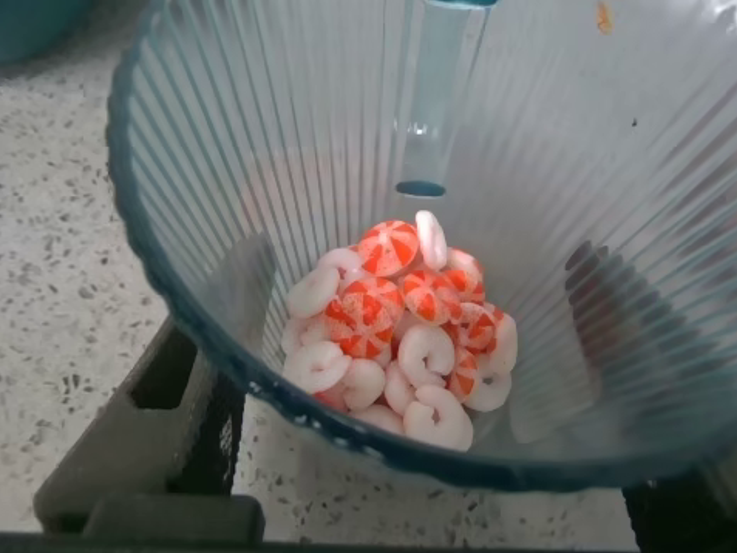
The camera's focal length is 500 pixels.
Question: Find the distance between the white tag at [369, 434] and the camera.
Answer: Not visible.

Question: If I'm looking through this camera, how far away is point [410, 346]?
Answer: Roughly 11.8 cm.

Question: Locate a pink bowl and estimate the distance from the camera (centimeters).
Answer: Not in this picture.

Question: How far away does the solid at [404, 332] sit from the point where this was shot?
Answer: Roughly 12.0 cm.

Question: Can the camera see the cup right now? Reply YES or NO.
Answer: YES.

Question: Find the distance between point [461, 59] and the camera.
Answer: Roughly 13.2 cm.

